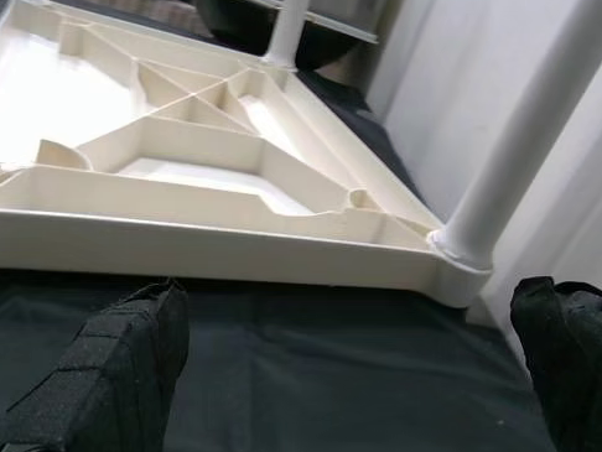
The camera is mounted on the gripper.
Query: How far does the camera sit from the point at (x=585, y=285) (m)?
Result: about 0.092 m
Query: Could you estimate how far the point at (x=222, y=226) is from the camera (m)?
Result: about 0.320 m
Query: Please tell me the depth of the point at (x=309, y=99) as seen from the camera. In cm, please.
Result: about 62.5 cm
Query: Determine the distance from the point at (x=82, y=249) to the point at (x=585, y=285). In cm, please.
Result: about 22.8 cm
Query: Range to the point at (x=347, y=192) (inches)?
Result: about 15.5 in
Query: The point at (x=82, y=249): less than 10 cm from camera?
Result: no
